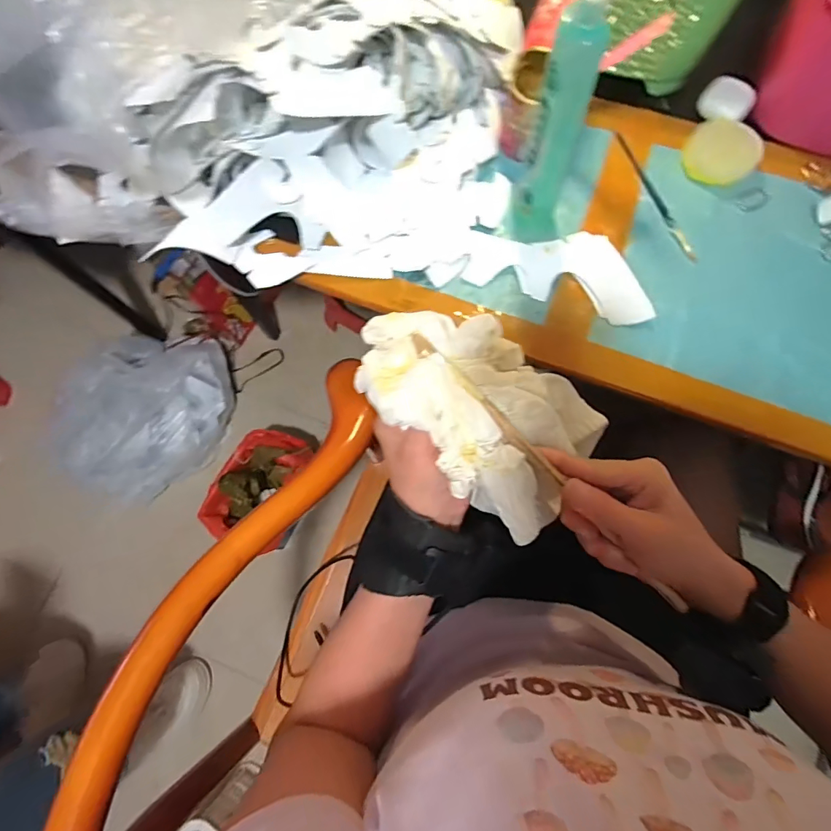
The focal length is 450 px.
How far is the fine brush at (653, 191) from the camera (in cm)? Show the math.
Edge pixels: (614, 130), (693, 261)
Physical span parallel to the image plane ≈ 15.5 cm
Span in pixels = √((693 - 614)² + (261 - 130)²) = 153 px
Depth = focal length · physical span / span in pixels = 450 · 15.5 / 153 = 45.6 cm
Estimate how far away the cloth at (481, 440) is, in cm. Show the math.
Edge pixels: (363, 327), (559, 499)
Physical span parallel to the image plane ≈ 19.8 cm
Span in pixels = √((559 - 363)² + (499 - 327)²) = 261 px
Depth = focal length · physical span / span in pixels = 450 · 19.8 / 261 = 34.1 cm
